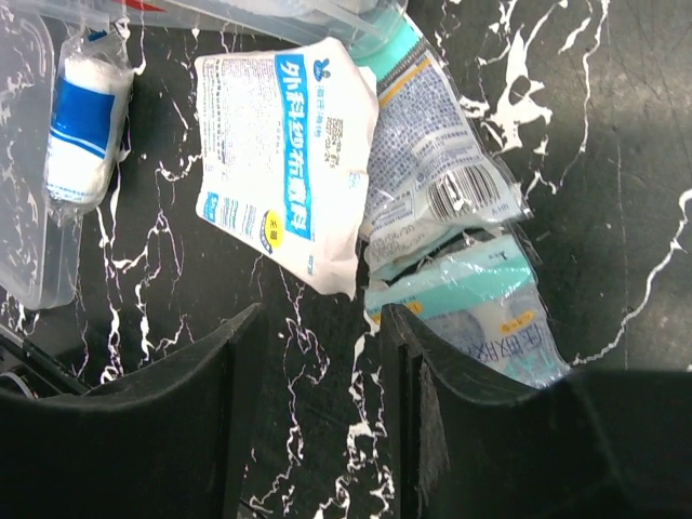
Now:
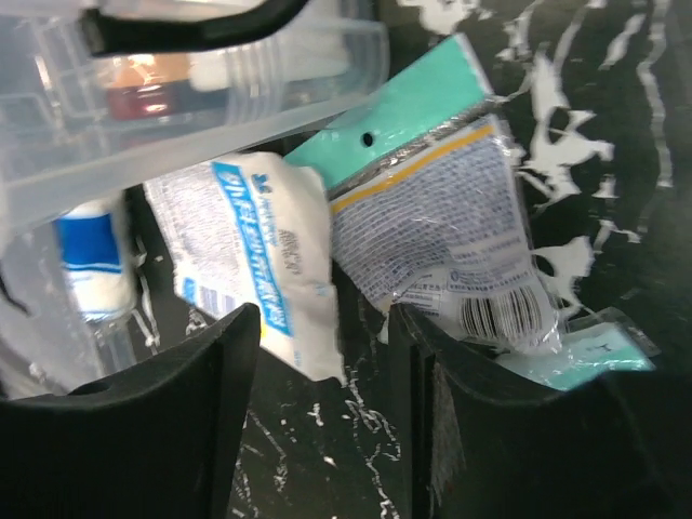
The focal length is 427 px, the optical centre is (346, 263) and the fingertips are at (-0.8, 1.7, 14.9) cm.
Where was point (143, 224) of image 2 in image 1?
[138, 122]
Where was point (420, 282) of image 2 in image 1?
[394, 201]
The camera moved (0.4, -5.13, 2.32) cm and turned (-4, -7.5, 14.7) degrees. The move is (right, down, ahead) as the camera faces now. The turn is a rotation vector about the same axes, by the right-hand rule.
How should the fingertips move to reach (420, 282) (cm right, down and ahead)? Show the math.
Match in image 1: (394, 201)
Lens distortion: small
With the camera's turn undone = (394, 201) rotated by (4, 7.5, -14.7) degrees = (430, 151)
Parallax in y = 151 − 282 = -131 px
Pixels from centre = 151 − 263 = -112 px
Depth = (focal length × move down − pixels from centre × move ahead) ÷ parallax = (427 × (-5.13) − (-112) × 2.32) ÷ (-131) = (-2190.51 − (-259.84)) ÷ (-131) = -1930.67 ÷ (-131) = 14.7 cm
Right of the camera = (x − centre x) × depth ÷ focal length = (420 − 346) × 14.7 ÷ 427 = 2.5 cm
Down from the camera = (y − centre y) × depth ÷ focal length = (282 − 263) × 14.7 ÷ 427 = 0.7 cm
Offset = (right, down, depth) − fingertips = (2.5, 0.7, 14.7) − (-0.8, 1.7, 14.9) = (3.3, -1.0, -0.2) cm
Would the fingertips close on that exact spot? maybe
